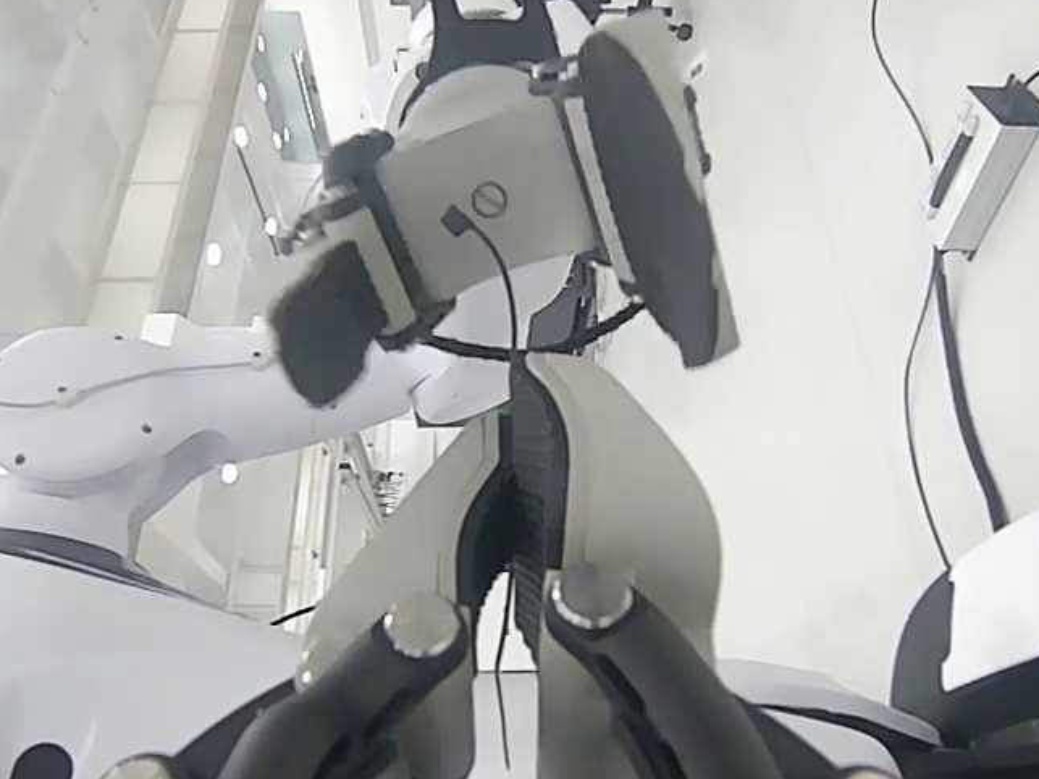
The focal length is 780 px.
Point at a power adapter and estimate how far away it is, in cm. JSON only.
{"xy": [999, 126], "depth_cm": 115.3}
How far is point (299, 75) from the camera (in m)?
6.243
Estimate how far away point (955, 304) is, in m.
1.342
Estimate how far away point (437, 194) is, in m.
0.183
